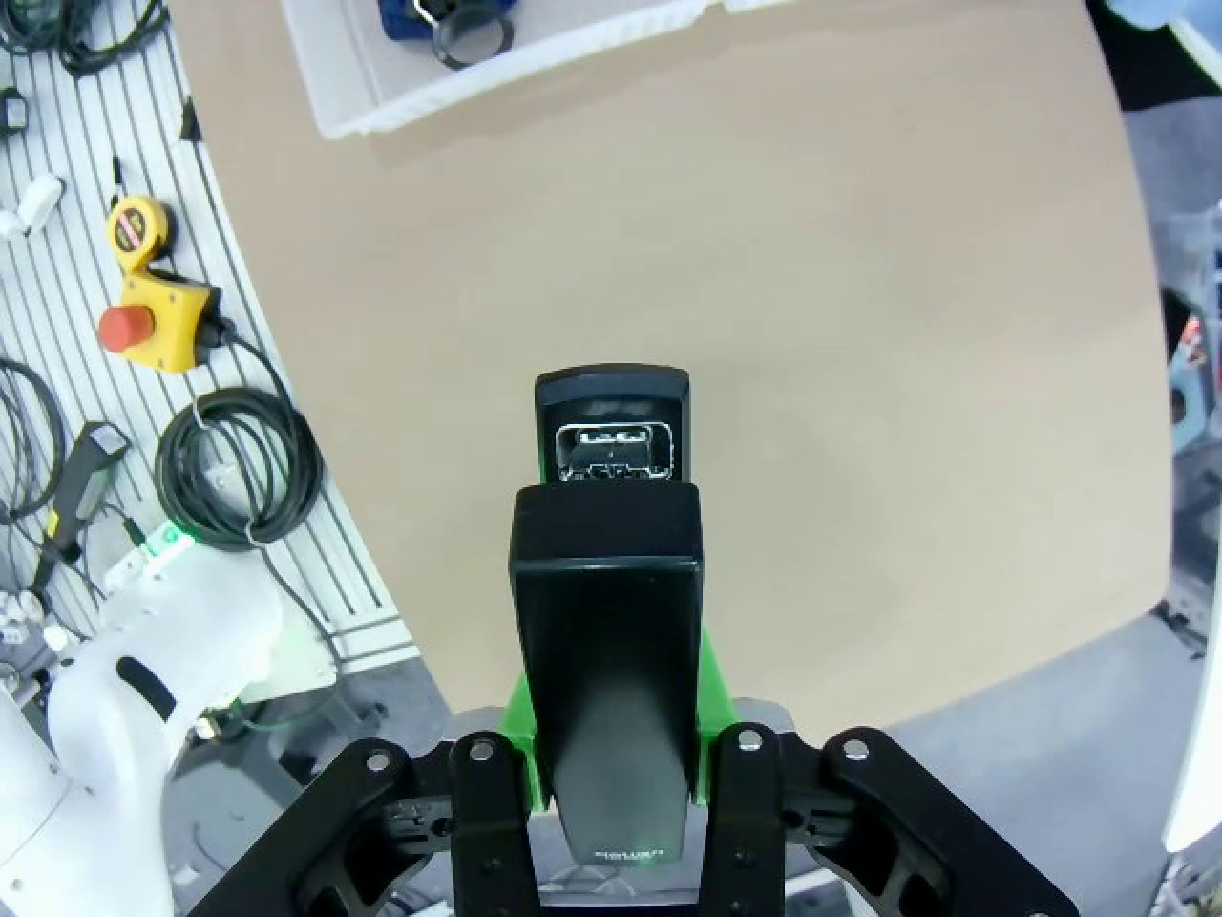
Input: Before I do anything, I need to know how wide the black stapler near column 608, row 631 is. Measure in millimeters. Reply in plain English.
Output: 25 mm
Input: I want to know how far the black stapler near column 608, row 631 is from the camera. Measure in millimeters. Reply in plain English.
Output: Estimated at 97 mm.
